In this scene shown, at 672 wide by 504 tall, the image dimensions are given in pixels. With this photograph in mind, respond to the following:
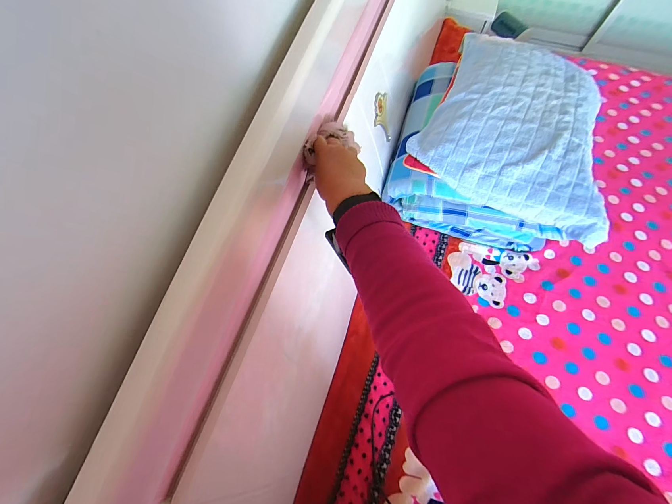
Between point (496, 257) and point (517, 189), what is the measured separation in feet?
0.937

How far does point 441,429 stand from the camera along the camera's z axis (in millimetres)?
174

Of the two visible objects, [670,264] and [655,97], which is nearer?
[670,264]

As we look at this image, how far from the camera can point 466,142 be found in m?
0.616

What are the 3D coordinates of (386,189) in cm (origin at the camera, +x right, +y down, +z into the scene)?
(13.3, -16.3, 77.7)

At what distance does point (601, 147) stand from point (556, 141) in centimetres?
61.1

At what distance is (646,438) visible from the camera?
0.661 metres

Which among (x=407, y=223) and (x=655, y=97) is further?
(x=655, y=97)

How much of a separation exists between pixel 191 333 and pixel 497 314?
73.5cm

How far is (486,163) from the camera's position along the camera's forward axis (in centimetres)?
60.0

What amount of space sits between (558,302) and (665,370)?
26.1 cm

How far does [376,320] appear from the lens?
27.9 centimetres

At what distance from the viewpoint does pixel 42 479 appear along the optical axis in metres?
0.238

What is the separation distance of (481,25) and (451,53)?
0.967 feet

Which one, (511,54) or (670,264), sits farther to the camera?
(670,264)

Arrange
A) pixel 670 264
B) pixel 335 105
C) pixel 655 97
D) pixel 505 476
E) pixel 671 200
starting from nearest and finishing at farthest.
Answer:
pixel 505 476 → pixel 335 105 → pixel 670 264 → pixel 671 200 → pixel 655 97

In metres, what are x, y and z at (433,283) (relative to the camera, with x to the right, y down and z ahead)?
(0.083, 0.027, 0.252)

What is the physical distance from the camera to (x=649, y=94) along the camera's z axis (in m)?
1.028

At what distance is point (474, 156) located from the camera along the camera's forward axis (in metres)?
0.606

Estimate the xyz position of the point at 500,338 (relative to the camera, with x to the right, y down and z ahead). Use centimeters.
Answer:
(41.7, 21.9, 74.9)

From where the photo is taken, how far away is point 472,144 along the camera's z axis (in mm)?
612

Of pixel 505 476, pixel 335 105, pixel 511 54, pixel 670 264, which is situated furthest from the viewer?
pixel 670 264

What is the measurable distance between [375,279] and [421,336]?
3.09 inches
